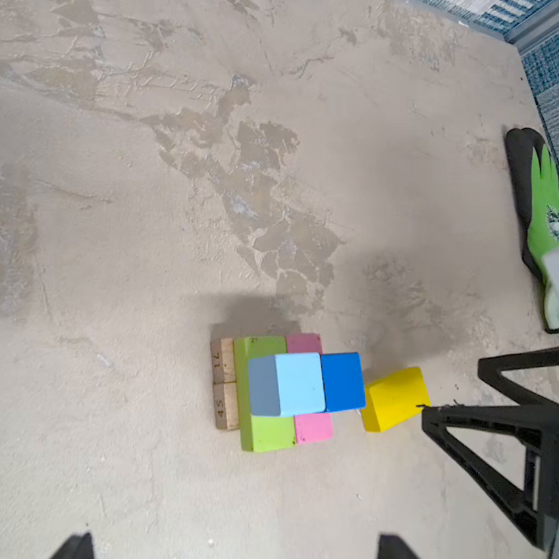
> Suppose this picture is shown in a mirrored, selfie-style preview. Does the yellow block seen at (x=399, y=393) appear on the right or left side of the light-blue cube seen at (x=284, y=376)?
Left
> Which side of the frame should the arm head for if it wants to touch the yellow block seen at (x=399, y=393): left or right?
Right
